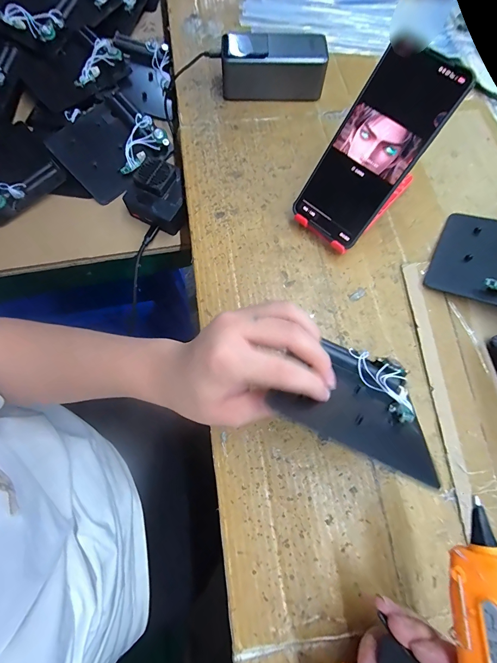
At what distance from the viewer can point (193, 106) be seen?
1.385ft

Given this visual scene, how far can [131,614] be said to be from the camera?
35.2 cm

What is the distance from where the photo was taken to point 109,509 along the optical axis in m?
0.34

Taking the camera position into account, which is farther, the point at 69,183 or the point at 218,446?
the point at 69,183

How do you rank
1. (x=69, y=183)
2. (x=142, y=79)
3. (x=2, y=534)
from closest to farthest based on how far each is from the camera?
1. (x=2, y=534)
2. (x=69, y=183)
3. (x=142, y=79)

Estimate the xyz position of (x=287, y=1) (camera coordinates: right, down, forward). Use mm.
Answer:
(60, -500, 488)

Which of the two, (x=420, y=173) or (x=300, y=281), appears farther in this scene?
(x=420, y=173)

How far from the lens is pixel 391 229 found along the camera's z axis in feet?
1.18

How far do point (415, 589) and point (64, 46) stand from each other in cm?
77.9

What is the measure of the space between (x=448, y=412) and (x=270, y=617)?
0.22 metres

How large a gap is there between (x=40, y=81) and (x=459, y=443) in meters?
0.73

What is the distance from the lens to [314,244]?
35.2 cm

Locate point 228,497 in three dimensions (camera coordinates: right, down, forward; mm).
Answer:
(-17, 139, 269)

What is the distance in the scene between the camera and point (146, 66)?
1.618 feet

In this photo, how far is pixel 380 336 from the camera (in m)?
0.32

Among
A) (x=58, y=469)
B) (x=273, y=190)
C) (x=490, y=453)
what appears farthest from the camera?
(x=273, y=190)

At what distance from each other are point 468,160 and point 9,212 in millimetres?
585

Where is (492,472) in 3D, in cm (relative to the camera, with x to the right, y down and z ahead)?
(20.8, 12.0, 27.4)

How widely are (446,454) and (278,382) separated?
0.626ft

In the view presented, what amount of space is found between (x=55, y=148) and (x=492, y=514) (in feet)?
2.02

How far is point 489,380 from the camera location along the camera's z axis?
299 millimetres

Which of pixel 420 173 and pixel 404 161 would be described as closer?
pixel 404 161

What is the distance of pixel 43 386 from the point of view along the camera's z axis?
0.30 meters
